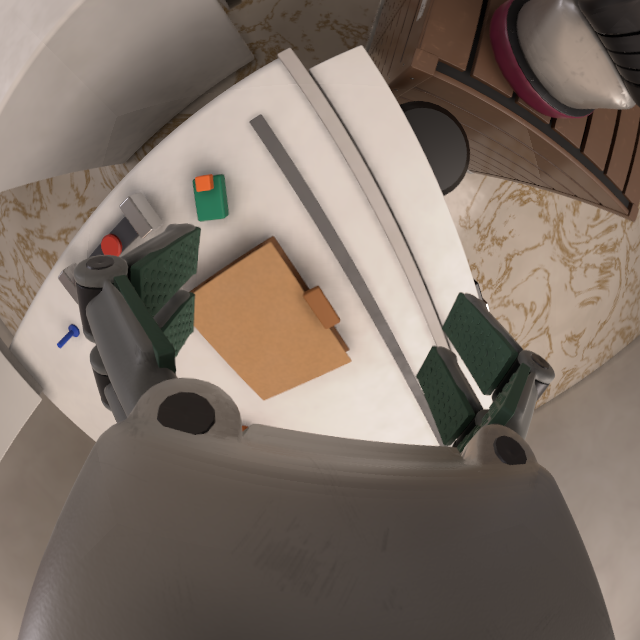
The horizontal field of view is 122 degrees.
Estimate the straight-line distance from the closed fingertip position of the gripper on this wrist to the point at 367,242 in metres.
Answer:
0.225

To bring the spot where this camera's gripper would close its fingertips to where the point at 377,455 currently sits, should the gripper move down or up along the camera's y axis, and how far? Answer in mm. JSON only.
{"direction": "down", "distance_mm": 25}

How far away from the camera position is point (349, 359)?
0.374 m

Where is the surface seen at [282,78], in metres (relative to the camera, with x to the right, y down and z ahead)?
(-0.038, -0.245, 0.235)

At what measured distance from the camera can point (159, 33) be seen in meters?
0.378

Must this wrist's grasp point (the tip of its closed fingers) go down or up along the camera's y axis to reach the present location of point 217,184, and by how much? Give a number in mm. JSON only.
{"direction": "up", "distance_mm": 134}

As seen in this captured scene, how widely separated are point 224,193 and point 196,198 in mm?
30

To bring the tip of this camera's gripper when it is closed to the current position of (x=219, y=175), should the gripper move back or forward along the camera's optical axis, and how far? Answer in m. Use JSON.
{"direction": "forward", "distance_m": 0.142}

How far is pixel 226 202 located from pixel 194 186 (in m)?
0.040

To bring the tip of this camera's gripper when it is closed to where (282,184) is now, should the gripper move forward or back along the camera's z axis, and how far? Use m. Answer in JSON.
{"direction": "forward", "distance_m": 0.166}

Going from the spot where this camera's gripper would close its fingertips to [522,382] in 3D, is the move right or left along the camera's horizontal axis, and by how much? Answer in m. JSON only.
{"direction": "right", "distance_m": 0.056}

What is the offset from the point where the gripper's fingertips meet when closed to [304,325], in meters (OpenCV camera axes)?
(-0.019, 0.010, 0.218)

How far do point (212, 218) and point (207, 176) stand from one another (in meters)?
0.047

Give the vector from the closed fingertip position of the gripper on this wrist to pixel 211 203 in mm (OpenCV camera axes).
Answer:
(-114, -117, 154)

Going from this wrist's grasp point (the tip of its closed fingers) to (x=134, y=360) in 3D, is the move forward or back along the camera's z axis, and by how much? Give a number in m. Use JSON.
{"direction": "back", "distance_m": 0.082}

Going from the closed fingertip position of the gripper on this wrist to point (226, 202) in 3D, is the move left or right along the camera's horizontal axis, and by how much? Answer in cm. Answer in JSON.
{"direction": "left", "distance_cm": 10.2}

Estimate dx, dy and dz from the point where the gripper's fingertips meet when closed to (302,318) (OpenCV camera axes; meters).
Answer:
(-0.021, 0.002, 0.213)

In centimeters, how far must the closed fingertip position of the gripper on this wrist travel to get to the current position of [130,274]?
7.9

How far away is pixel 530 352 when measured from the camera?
87mm

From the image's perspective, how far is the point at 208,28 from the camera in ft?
1.534
